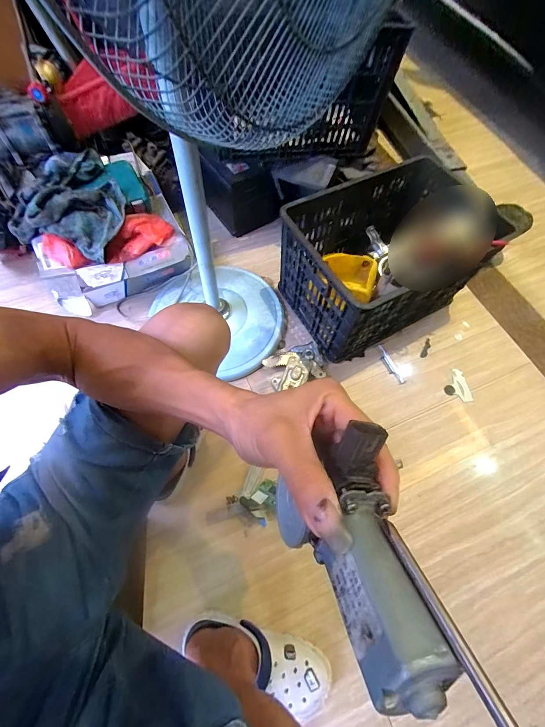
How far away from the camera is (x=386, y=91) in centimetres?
75.9

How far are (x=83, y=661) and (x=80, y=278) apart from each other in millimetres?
758

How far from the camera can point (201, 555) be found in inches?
25.17

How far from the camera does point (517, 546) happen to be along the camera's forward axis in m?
0.656

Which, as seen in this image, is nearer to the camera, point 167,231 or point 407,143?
point 167,231

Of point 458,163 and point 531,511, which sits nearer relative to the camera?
point 531,511

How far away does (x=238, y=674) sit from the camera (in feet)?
1.444

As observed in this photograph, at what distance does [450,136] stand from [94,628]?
74.73 inches

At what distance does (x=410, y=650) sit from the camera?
0.355 ft

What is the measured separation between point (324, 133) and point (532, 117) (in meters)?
1.111

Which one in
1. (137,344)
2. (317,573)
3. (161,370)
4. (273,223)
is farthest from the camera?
(273,223)

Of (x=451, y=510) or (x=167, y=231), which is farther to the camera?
(x=167, y=231)

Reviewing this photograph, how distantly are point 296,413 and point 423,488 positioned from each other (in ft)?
2.219

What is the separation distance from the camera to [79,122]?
2.796ft

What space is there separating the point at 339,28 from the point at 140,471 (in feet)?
1.686

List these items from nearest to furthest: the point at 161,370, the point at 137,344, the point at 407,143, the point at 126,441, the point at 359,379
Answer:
the point at 161,370 < the point at 137,344 < the point at 126,441 < the point at 359,379 < the point at 407,143

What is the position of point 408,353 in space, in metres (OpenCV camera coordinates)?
(0.398, -0.030, 0.856)

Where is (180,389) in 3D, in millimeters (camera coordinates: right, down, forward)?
(-82, 23, 263)

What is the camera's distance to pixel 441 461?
735mm

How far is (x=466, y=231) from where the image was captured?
2.149 ft

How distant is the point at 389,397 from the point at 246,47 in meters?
0.746

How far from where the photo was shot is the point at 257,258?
98.3 cm

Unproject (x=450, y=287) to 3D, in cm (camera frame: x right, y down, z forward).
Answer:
(47.5, -20.3, 78.4)
